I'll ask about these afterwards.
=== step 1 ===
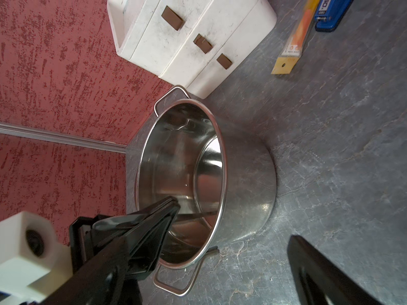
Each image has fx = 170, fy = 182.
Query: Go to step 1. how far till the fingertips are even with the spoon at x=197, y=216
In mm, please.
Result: approximately 255 millimeters
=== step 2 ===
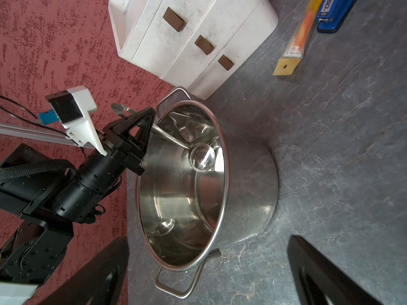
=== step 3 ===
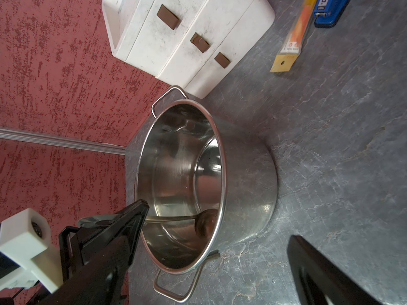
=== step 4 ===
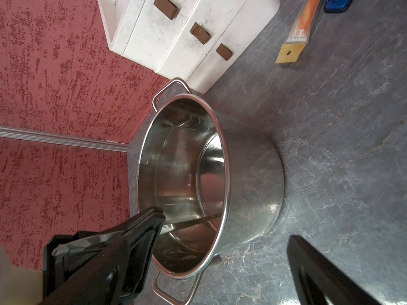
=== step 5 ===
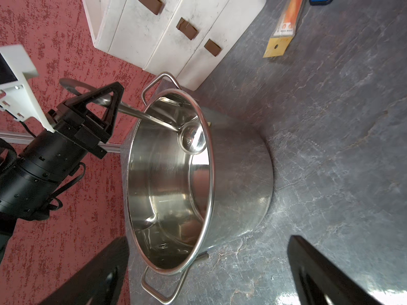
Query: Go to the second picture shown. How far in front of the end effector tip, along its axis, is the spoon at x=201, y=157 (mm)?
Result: approximately 330 millimeters
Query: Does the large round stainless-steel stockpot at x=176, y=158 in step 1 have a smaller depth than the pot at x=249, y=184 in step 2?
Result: no
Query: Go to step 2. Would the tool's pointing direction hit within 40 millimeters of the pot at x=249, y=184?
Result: no
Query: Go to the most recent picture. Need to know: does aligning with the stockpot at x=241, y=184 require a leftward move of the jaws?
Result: no
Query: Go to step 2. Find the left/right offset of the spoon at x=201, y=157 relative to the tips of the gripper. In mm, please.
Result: 15 millimeters to the left
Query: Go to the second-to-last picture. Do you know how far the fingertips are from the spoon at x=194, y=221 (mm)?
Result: approximately 325 millimeters
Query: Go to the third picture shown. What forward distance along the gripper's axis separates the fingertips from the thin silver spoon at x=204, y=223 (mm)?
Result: approximately 230 millimeters
